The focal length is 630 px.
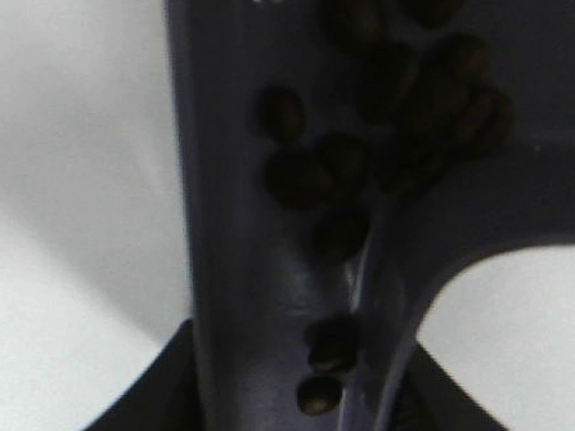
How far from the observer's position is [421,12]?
83mm

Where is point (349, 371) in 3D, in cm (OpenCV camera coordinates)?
(1.1, 2.9, 11.9)

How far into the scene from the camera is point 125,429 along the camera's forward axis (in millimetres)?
81

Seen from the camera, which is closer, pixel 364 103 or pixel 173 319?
pixel 364 103

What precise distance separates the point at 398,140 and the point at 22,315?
0.264 feet

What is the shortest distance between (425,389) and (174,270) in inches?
1.98

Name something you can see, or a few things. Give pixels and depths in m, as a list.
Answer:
- dustpan handle (281, 305): 0.112 m
- handle channel (320, 369): 0.116 m

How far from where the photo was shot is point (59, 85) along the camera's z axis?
94 mm

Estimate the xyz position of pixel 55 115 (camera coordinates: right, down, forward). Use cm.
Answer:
(-3.5, -1.5, 9.7)

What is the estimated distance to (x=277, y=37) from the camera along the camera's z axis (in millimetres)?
87

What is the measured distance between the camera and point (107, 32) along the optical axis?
0.090 m

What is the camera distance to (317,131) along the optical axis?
95mm

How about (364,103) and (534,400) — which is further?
(534,400)

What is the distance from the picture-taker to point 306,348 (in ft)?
0.384

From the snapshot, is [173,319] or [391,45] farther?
[173,319]

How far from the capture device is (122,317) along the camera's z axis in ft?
0.411

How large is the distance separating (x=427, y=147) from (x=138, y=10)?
46mm
